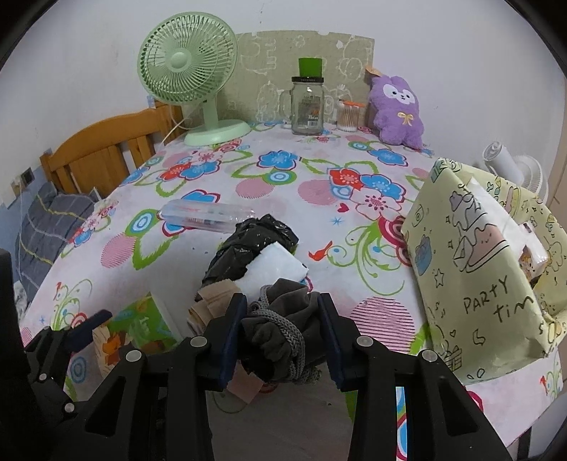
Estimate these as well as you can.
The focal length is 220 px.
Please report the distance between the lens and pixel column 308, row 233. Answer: 223 mm.
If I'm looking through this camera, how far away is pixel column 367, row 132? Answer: 513 mm.
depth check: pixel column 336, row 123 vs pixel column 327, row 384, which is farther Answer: Pixel column 336, row 123.
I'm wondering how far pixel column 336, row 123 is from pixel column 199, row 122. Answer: 407 mm.
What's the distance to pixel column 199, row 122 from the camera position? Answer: 587 mm.
